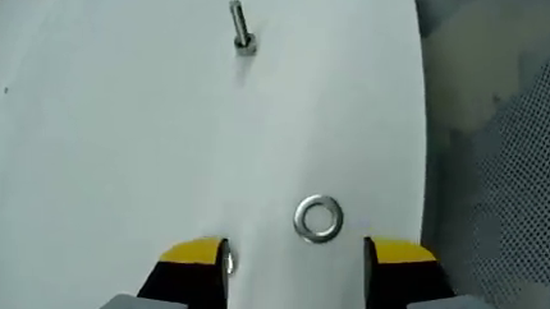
gripper opening for the washer at (x=316, y=201) (metres):
0.036
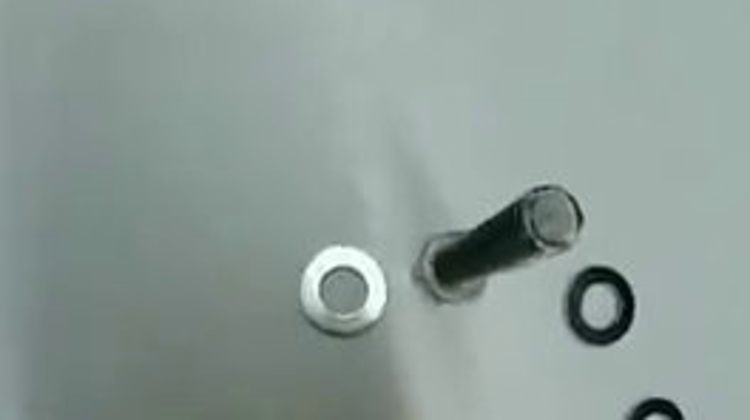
gripper opening for the small silver washer (metres):
0.019
